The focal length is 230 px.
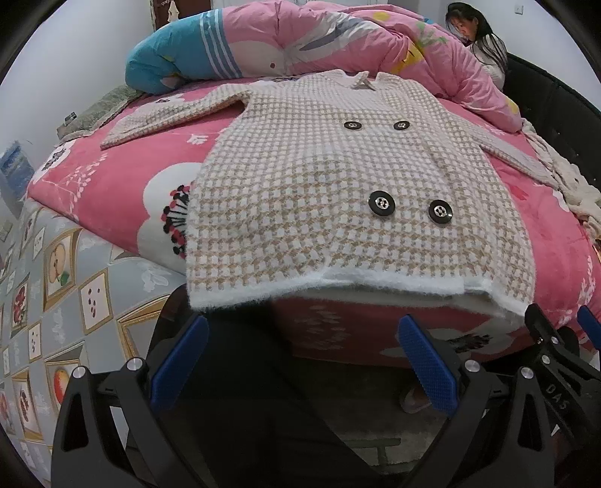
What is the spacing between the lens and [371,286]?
19.3 centimetres

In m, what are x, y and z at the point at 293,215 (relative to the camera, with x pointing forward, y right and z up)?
(0.211, -0.007, 0.033)

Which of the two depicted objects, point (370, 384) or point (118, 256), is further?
point (370, 384)

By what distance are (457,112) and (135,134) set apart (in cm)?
87.1

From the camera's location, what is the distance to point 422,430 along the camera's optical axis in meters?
0.533

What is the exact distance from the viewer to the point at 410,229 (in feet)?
0.646

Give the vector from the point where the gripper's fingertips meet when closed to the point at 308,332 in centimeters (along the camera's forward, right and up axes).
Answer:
(19.3, 1.2, -8.5)

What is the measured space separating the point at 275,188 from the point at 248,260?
0.075 metres

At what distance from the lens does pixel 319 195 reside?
214 millimetres

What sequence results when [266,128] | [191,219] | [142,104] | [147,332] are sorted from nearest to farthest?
[147,332]
[191,219]
[266,128]
[142,104]

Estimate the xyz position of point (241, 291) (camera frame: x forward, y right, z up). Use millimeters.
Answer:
(202, -54, -36)

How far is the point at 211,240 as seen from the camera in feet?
0.706

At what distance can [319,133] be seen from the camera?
0.281 metres

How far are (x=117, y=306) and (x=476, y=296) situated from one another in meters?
0.372

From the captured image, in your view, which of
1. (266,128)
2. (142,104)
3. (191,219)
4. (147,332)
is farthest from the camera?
(142,104)

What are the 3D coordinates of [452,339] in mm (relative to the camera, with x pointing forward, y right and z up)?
(253, 212, -123)

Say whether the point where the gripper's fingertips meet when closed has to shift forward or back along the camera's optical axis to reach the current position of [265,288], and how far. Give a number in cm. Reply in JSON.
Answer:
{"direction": "forward", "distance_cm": 7.3}

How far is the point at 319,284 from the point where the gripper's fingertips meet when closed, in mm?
70

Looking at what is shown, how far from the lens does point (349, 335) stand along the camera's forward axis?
30.6 cm

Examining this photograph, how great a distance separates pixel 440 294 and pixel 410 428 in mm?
723

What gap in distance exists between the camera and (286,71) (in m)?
0.614

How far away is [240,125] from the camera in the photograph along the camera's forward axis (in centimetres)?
30.4

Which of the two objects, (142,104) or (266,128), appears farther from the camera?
(142,104)

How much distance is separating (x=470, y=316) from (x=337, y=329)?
173 millimetres

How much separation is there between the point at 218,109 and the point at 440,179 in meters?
0.401

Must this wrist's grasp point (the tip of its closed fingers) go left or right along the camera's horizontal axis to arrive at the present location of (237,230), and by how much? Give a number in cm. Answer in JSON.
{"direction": "left", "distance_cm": 6.0}
